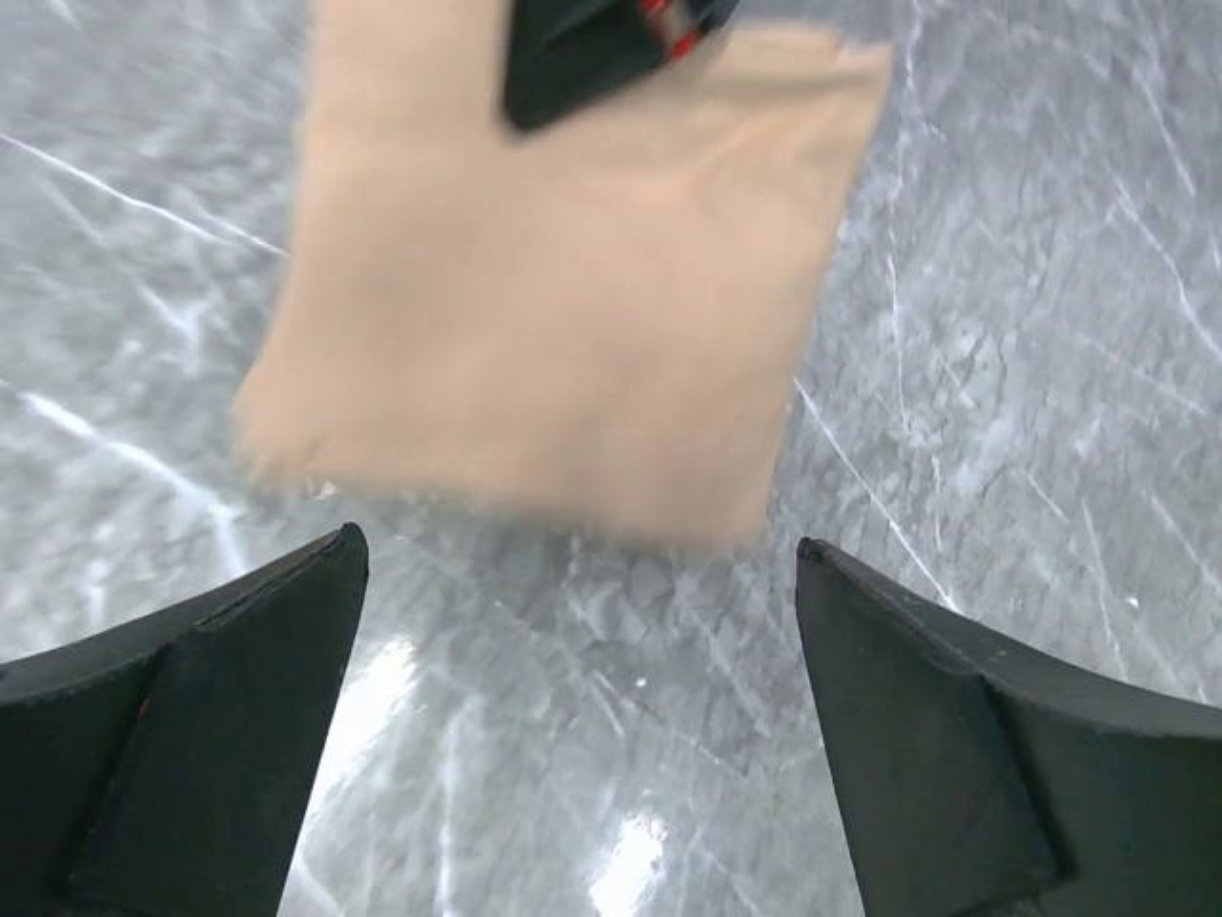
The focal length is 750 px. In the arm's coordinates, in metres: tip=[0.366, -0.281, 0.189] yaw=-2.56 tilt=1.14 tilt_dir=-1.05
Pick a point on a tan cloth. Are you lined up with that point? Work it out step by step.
Tan cloth: pixel (554, 323)
Spot straight below the gripper: (540, 607)
Offset right in the image: about 0.000 m
Offset up in the image: about 0.113 m
Image right, in the arm's axes = (cos(yaw), sin(yaw)) = (cos(-2.56), sin(-2.56)) = (-0.836, -0.549)
Image up, in the arm's axes = (-sin(yaw), cos(yaw)) = (0.549, -0.836)
Move = offset right * image right + offset up * image up = 0.000 * (-0.836, -0.549) + 0.113 * (0.549, -0.836) = (0.062, -0.094) m
Target = tip + move = (0.366, -0.281) + (0.062, -0.094) = (0.428, -0.375) m
Length of the move = sqrt(0.062^2 + (-0.094)^2) = 0.113 m
Lined up (within 0.02 m)? 0.113 >= 0.02, so no
